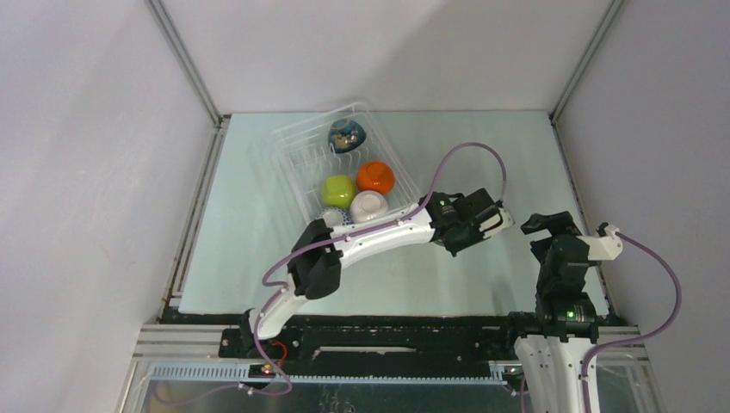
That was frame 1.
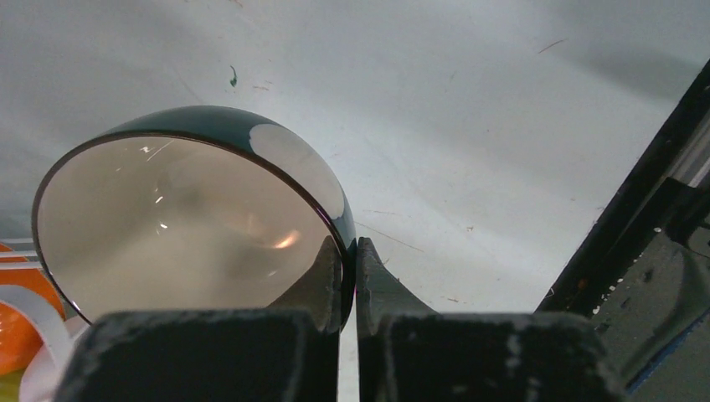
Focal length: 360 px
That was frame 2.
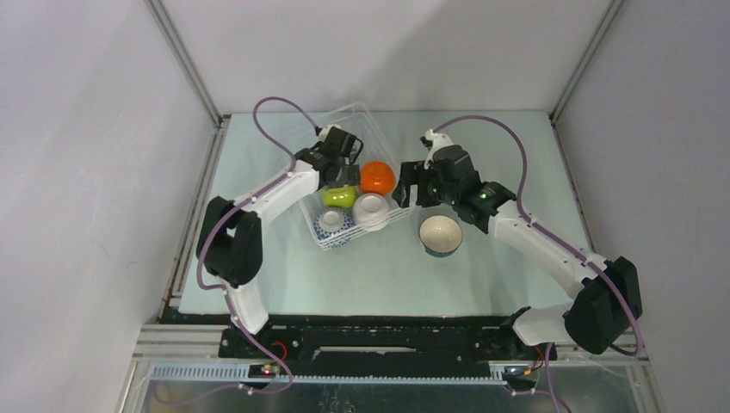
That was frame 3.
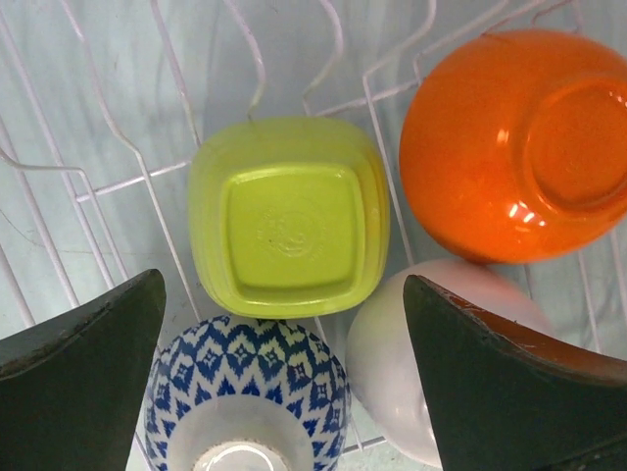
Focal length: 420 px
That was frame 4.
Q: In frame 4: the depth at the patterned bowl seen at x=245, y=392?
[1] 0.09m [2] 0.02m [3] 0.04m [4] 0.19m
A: [4] 0.19m
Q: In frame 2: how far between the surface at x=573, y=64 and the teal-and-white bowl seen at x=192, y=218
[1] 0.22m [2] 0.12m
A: [1] 0.22m
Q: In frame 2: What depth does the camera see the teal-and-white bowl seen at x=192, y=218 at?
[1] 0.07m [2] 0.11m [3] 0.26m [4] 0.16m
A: [4] 0.16m
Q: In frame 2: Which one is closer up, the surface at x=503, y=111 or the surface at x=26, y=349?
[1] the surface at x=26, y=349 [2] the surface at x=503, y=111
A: [2] the surface at x=503, y=111
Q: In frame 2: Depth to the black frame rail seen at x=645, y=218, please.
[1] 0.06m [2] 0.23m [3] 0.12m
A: [2] 0.23m
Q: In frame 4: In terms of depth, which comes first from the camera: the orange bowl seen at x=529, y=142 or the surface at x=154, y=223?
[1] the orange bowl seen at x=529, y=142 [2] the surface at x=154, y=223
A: [1] the orange bowl seen at x=529, y=142
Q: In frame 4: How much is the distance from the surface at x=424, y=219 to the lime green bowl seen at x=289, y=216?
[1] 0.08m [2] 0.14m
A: [1] 0.08m
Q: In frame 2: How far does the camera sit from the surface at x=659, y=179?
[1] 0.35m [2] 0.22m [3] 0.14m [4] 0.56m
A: [2] 0.22m
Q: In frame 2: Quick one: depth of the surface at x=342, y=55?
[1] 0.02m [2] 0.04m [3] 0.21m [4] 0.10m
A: [3] 0.21m
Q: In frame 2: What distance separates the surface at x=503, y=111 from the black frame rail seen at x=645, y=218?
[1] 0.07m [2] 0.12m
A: [2] 0.12m
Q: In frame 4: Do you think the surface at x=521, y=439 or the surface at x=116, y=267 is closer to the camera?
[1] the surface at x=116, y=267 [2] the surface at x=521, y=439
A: [2] the surface at x=521, y=439
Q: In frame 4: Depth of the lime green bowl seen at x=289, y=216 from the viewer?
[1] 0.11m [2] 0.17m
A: [2] 0.17m
